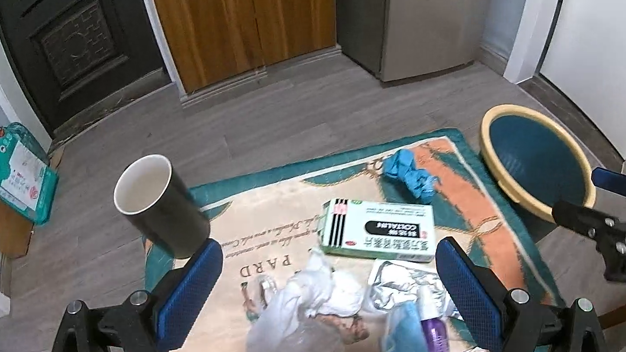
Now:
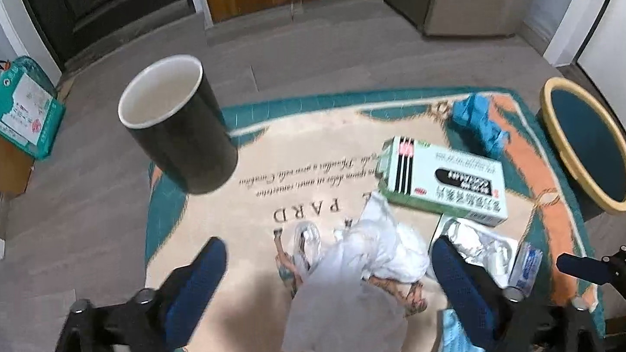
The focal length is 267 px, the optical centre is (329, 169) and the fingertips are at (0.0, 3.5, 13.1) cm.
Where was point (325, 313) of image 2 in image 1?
[276, 341]
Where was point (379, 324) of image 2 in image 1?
[320, 350]
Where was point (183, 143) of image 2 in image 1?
[165, 222]
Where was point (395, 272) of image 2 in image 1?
[334, 309]
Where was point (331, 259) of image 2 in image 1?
[275, 301]
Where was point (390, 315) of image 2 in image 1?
[328, 343]
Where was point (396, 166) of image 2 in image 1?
[330, 224]
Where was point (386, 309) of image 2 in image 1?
[326, 338]
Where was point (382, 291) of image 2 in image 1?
[320, 324]
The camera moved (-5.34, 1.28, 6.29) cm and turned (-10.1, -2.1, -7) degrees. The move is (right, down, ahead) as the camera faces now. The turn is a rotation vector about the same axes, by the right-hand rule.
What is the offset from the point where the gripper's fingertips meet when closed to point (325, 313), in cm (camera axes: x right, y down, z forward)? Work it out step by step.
In image 1: (276, 341)
Lens distortion: too large to triangulate
Depth ~ 15.1 cm
Right of the camera ~ -0.2 cm
Down from the camera ~ 9.1 cm
From the fingertips = (right, down, depth) - fingertips = (-0.2, 9.1, 15.1) - (0.0, 3.5, 13.1) = (-0.2, 5.6, 2.0) cm
Would closing now pinch that exact spot? no
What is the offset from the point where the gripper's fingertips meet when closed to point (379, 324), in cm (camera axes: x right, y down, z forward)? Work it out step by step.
In image 1: (320, 350)
Lens distortion: too large to triangulate
Depth ~ 16.1 cm
Right of the camera ~ 3.5 cm
Down from the camera ~ 10.8 cm
From the fingertips = (right, down, depth) - fingertips = (3.5, 10.8, 16.1) - (0.0, 3.5, 13.1) = (3.5, 7.3, 3.0) cm
Would closing now pinch that exact spot? no
